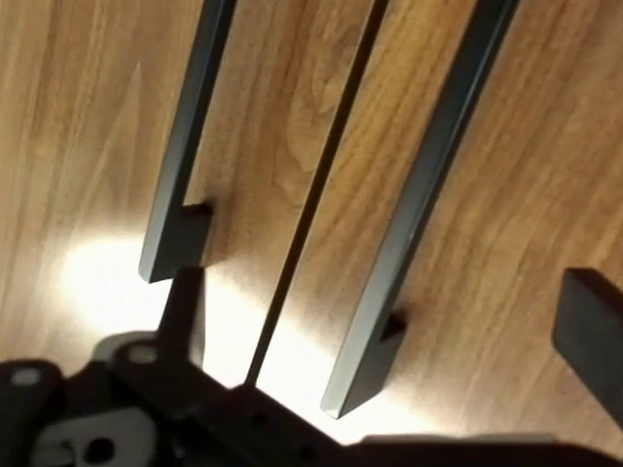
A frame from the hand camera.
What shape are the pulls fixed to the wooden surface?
Long, straight bars

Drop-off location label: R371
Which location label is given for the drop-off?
R371

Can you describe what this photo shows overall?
Two wood-grain panels, which look like cabinet doors, sit side by side with a dark gap between them, and each has a long dark bar handle. Dark gripper parts show along the bottom and at the right edge. A bright patch of light falls on the lower part of the panels.

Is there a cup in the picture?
No, there is no cup in view.

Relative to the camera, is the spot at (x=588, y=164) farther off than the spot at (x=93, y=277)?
Nope

